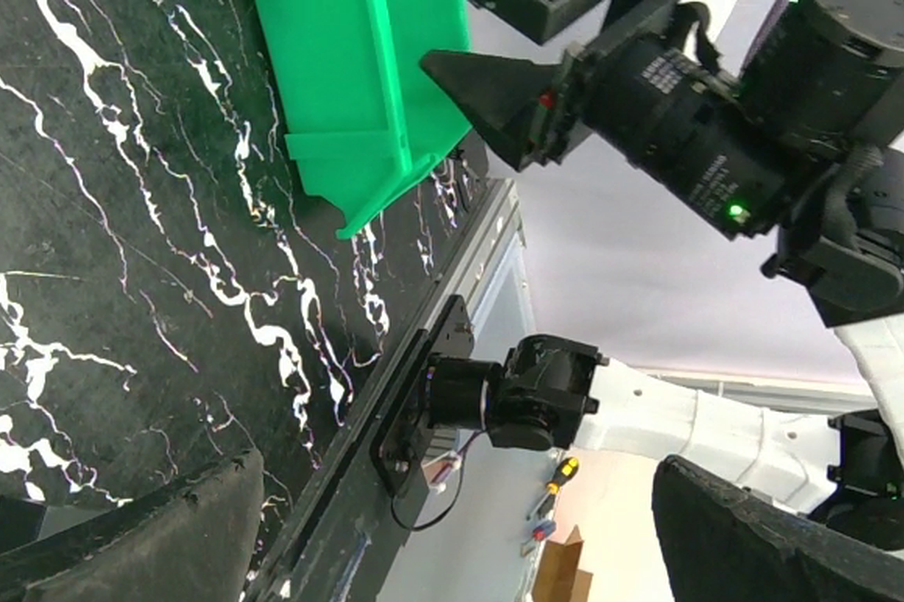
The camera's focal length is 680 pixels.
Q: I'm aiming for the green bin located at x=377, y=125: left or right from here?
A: left
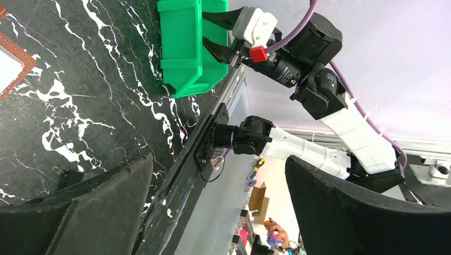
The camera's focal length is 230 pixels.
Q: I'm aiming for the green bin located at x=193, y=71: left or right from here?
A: left
